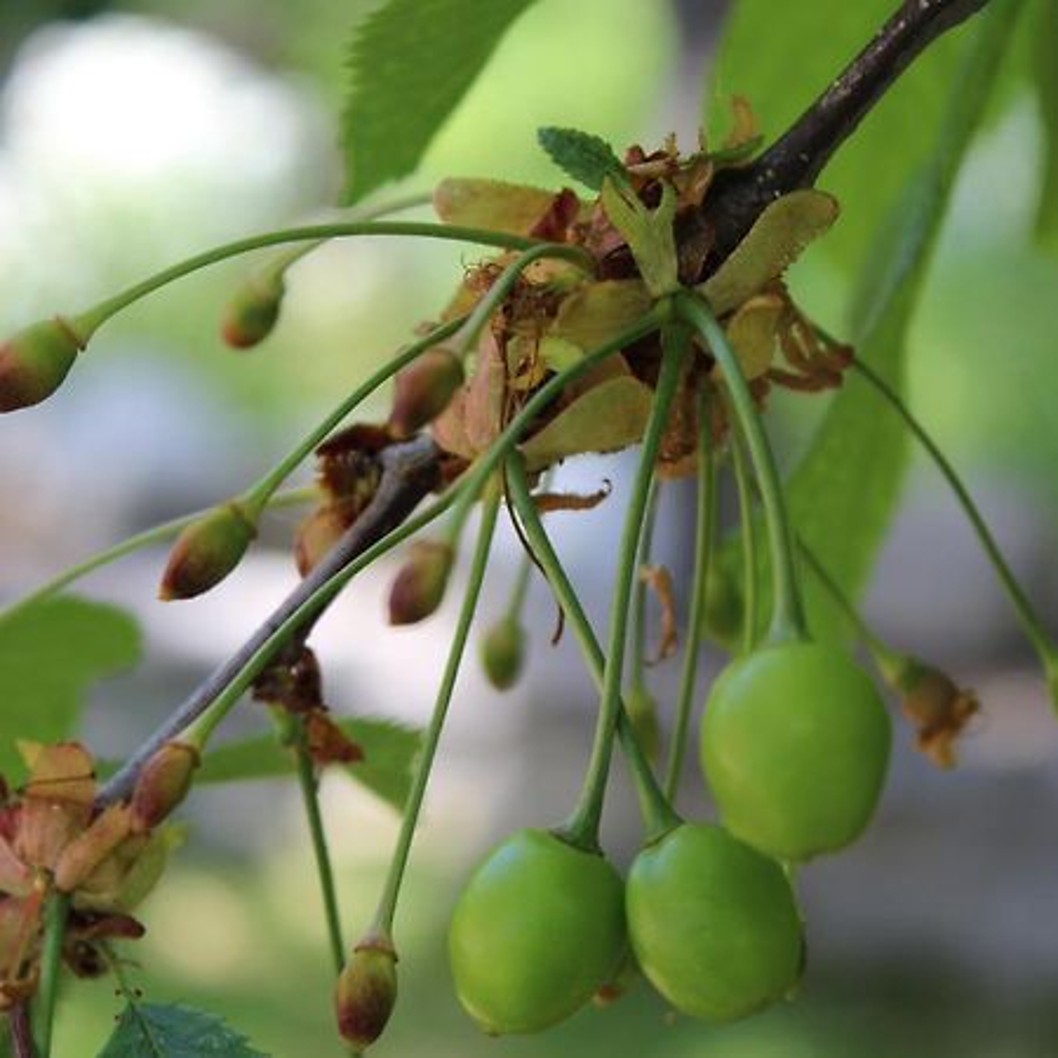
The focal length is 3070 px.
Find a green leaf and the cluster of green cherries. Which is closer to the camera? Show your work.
Green leaf: pixel (367, 772), depth ≈ 29.0 cm
Cluster of green cherries: pixel (685, 871), depth ≈ 20.4 cm
Depths: 20.4 < 29.0
Closer to the camera: cluster of green cherries
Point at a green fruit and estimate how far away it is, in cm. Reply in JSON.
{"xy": [795, 748], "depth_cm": 19.6}
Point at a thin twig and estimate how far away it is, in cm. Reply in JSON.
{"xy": [356, 541], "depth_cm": 24.1}
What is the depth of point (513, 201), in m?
0.242
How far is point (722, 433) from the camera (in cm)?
25.3
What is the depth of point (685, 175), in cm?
23.6
